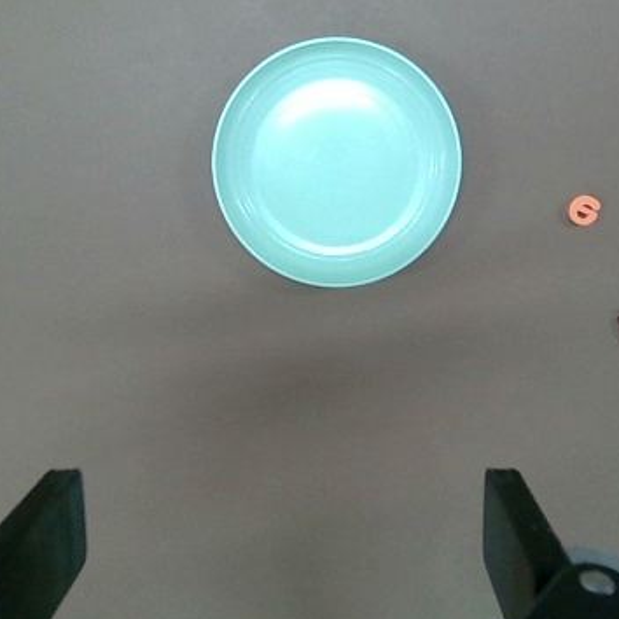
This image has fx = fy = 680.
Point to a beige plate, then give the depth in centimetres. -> Not in frame
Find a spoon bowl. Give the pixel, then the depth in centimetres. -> Not found
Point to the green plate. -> (338, 159)
